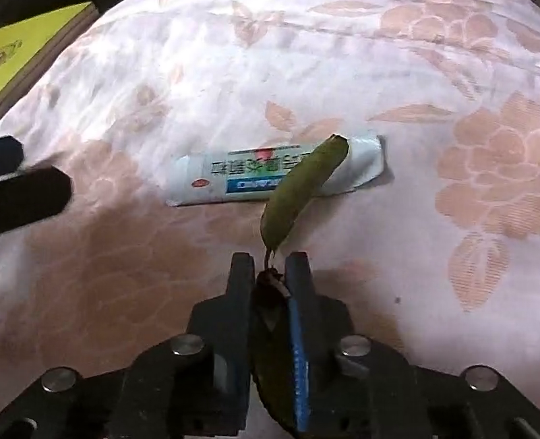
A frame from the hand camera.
Am I right that pixel 475,210 is closer to the camera than pixel 410,107, or not? Write 1 for yes and 0 for no. Answer: 1
Am I right that pixel 259,437 is closer to the camera than pixel 162,220, or not? Write 1 for yes and 0 for no. Answer: 1
Am I right that pixel 169,177 is closer to the camera than pixel 468,179, or not? Write 1 for yes and 0 for no. Answer: 0
Pixel 455,30 — depth? A rough figure will do. Answer: Roughly 15 centimeters.
